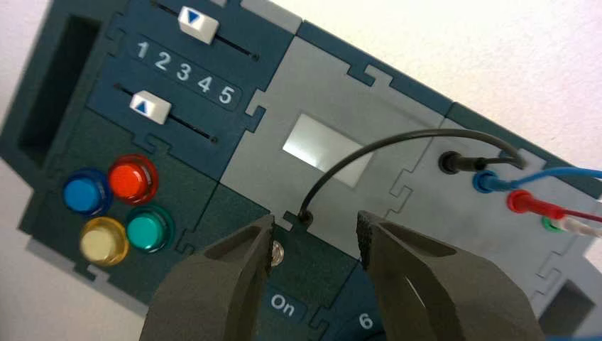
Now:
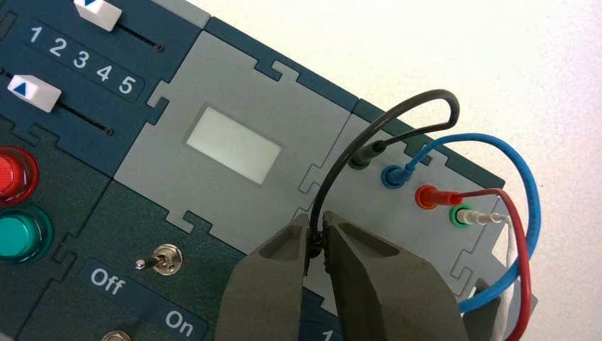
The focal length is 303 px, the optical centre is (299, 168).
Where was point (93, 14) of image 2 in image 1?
[195, 30]
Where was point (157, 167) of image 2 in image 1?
[257, 172]
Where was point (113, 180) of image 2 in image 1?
[219, 183]
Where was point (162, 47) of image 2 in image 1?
[257, 56]
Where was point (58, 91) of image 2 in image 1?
[169, 105]
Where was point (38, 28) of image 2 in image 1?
[144, 43]
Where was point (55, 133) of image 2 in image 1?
[167, 142]
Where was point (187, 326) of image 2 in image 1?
[289, 307]
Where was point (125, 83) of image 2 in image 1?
[224, 93]
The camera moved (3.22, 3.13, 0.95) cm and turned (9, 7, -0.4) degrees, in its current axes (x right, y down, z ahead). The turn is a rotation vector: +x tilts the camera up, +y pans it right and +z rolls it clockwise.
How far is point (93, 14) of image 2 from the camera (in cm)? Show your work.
Match in image 1: (195, 30)
Lens distortion: small
Without the rotation = (195, 30) rotated by (-9, -7, 0.4) degrees = (160, 78)
Parallax in x = 160 - 93 = 67 px
Pixels from centre = 160 - 299 = -139 px
Depth = (focal length × move right - pixels from centre × move ahead) / parallax = (303 × 3.22 - (-139) × 0.95) / 67 = (975.66 - (-132.05)) / 67 = 1107.71 / 67 = 16.5 cm
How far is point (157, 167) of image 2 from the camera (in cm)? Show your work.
Match in image 1: (257, 172)
Lens distortion: small
Without the rotation = (257, 172) rotated by (-9, -7, 0.4) degrees = (217, 220)
Parallax in x = 217 - 157 = 60 px
Pixels from centre = 217 - 299 = -82 px
Depth = (focal length × move right - pixels from centre × move ahead) / parallax = (303 × 3.22 - (-82) × 0.95) / 60 = (975.66 - (-77.9)) / 60 = 1053.56 / 60 = 17.6 cm
